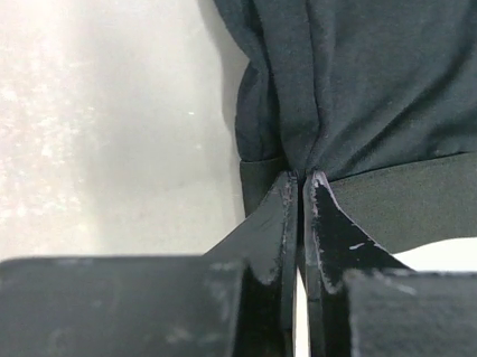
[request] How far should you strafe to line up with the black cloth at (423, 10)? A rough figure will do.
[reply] Right 5 centimeters
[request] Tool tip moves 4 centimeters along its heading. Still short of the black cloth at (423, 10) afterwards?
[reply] Yes
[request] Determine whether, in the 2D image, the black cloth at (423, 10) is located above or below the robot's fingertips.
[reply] Above
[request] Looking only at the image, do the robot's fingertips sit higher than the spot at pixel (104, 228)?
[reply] Yes
